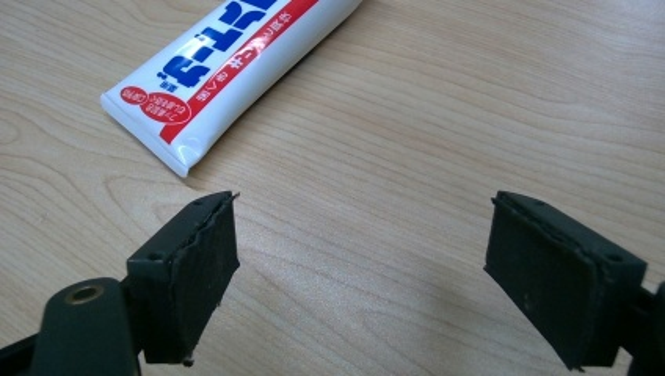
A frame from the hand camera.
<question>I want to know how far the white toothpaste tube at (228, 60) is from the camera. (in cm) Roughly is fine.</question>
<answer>14 centimeters</answer>
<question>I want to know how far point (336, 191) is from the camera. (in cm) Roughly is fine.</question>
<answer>14 centimeters</answer>
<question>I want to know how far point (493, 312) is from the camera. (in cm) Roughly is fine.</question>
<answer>11 centimeters</answer>
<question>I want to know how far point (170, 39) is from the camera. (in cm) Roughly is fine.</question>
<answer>19 centimeters</answer>
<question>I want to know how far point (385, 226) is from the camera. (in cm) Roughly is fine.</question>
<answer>13 centimeters</answer>
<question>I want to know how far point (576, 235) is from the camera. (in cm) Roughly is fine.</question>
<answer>7 centimeters</answer>
